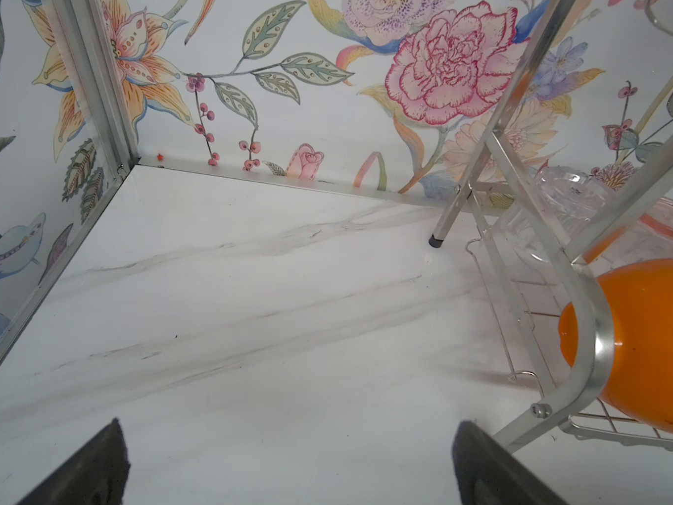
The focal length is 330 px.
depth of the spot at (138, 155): 48 cm
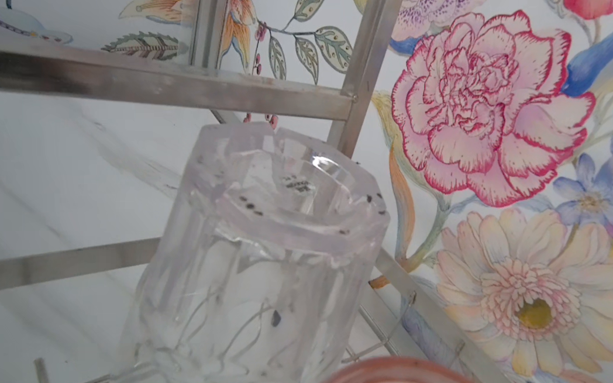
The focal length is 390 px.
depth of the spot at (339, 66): 40 cm
